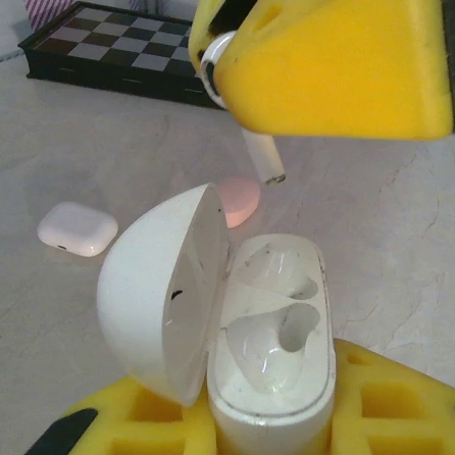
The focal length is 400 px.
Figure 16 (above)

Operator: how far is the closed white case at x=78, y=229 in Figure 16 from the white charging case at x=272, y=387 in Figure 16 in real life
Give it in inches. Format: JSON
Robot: {"result_in": 12}
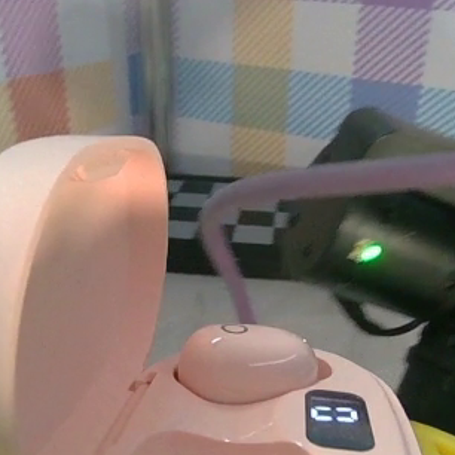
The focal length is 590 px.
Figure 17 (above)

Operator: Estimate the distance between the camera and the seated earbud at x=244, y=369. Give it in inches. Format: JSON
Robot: {"result_in": 3}
